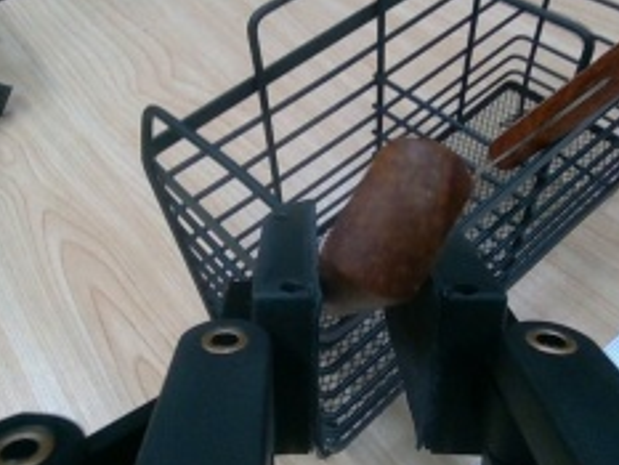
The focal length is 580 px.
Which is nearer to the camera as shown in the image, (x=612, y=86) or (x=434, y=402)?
(x=434, y=402)

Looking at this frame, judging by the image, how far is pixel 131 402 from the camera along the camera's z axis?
259 mm

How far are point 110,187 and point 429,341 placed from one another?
0.30m

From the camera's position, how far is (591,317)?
265 mm

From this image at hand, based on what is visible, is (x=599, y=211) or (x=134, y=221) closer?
(x=599, y=211)

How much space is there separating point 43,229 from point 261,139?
13.7cm

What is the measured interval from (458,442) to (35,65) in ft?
1.43

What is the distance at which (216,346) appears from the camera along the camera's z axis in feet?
0.23

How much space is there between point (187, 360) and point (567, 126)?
0.415 ft

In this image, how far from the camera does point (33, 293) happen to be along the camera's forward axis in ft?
0.98

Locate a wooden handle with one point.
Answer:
(394, 224)

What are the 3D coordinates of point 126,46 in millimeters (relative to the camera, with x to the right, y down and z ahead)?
(-137, -139, 425)

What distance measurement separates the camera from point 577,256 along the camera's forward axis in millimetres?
285

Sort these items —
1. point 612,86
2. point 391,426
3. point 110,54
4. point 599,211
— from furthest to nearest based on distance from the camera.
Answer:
point 110,54 > point 599,211 > point 391,426 > point 612,86

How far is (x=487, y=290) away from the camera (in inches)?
3.00

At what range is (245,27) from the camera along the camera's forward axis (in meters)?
0.42

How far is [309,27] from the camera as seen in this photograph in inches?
16.37

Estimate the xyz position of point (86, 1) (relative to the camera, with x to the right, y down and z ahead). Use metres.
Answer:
(-0.185, -0.191, 0.469)
